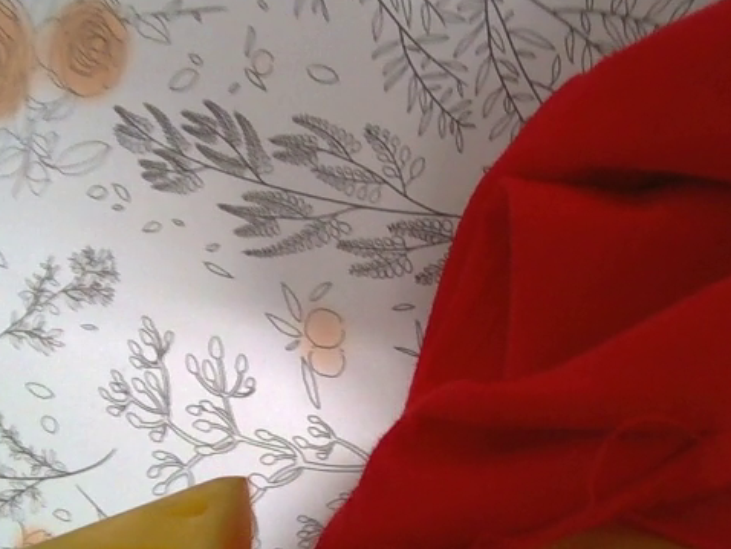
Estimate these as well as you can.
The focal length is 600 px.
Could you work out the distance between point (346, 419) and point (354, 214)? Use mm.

~51 millimeters.

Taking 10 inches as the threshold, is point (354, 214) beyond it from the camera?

No.

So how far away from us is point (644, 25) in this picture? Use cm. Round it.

~12 centimeters.

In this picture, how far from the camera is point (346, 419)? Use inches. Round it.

~6 inches.

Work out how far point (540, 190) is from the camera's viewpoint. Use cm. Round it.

~11 centimeters.

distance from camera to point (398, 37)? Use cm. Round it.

~14 centimeters.

